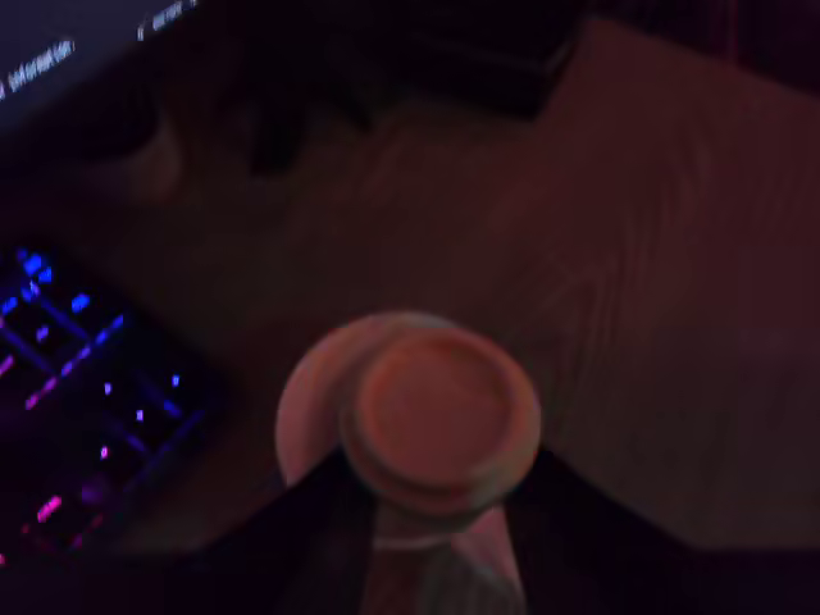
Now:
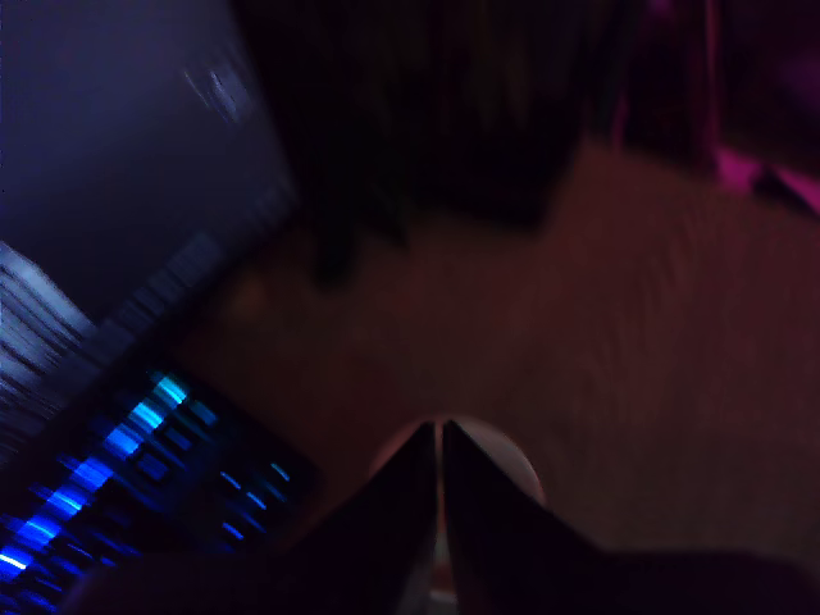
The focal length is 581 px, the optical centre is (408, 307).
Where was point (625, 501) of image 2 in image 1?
[622, 422]
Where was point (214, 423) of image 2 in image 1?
[85, 308]
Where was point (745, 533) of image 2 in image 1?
[771, 466]
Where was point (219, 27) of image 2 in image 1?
out of view
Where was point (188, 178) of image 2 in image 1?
out of view
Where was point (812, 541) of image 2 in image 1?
out of view
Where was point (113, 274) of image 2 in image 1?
out of view
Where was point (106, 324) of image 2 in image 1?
out of view
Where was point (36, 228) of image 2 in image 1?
out of view
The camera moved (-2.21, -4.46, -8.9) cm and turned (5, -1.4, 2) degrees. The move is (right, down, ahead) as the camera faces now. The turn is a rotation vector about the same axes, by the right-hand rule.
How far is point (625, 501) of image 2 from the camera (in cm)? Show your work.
Match in image 1: (622, 422)
Lens distortion: small
Corrected for the turn = (622, 422) rotated by (-5, 1.4, -2) degrees = (648, 469)
Parallax in y = 469 − 501 = -32 px
Pixels from centre = 469 − 307 = 162 px
Depth = (focal length × move down − pixels from centre × move ahead) / parallax = (581 × (-4.46) − 162 × (-8.9)) / (-32) = (-2591.26 − (-1441.8)) / (-32) = -1149.46 / (-32) = 35.9 cm
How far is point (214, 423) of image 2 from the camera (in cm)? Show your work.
Match in image 1: (85, 308)
Lens distortion: small
Corrected for the turn = (85, 308) rotated by (-5, 1.4, -2) degrees = (103, 369)
Parallax in x = 103 − 214 = -111 px
Pixels from centre = 103 − 408 = -305 px
Depth = (focal length × move right − pixels from centre × move ahead) / parallax = (581 × (-2.21) − (-305) × (-8.9)) / (-111) = (-1284.01 − 2714.5) / (-111) = -3998.51 / (-111) = 36.0 cm
